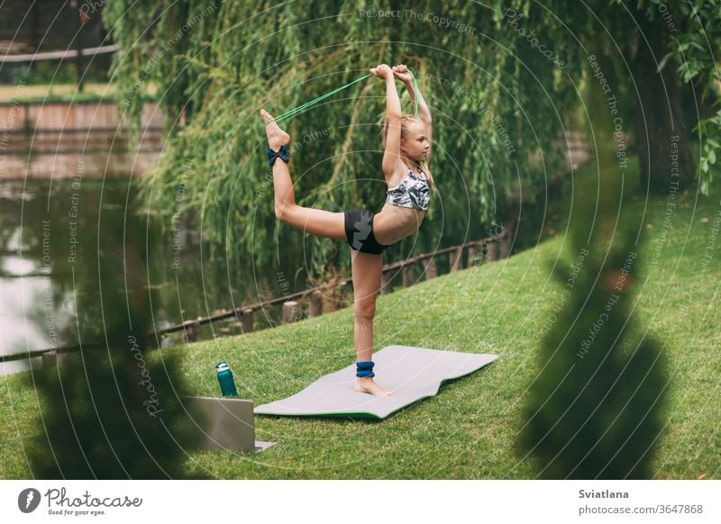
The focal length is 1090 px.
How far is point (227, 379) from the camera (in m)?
8.06
